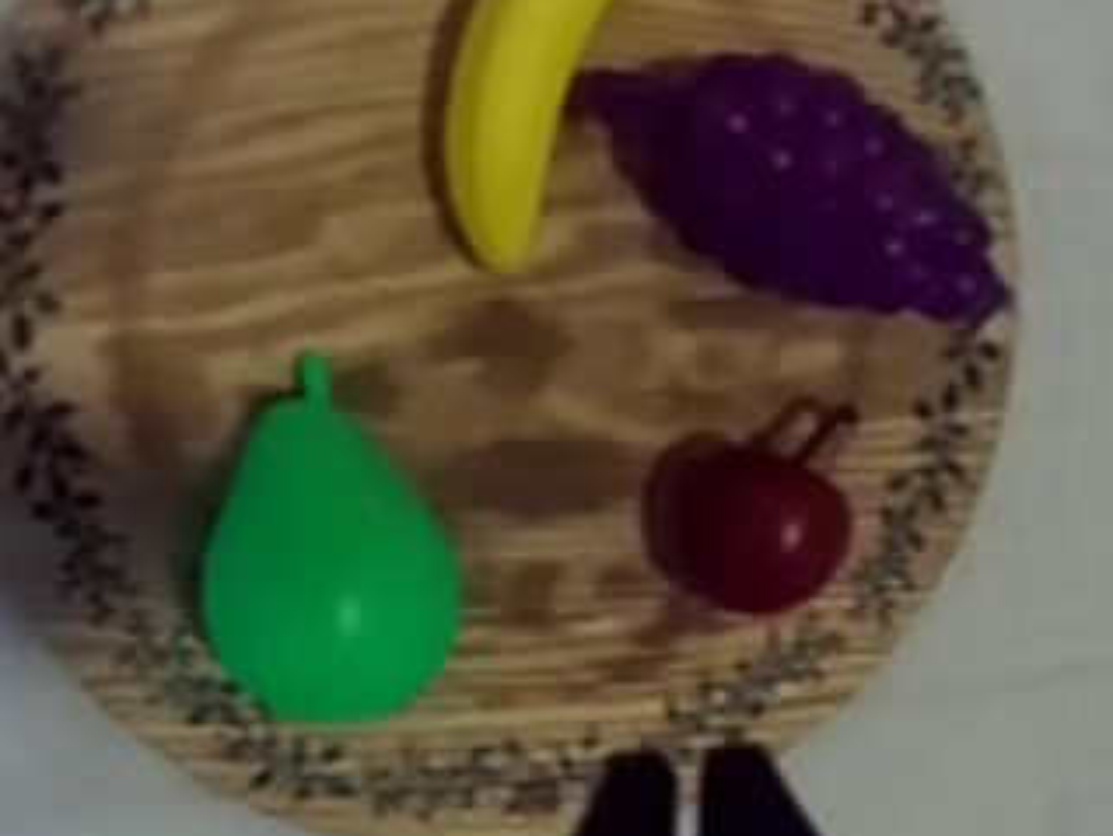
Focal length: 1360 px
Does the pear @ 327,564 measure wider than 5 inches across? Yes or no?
no
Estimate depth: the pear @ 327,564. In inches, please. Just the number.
13.2
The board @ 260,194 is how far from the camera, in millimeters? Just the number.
366
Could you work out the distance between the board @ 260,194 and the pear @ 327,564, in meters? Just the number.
0.114
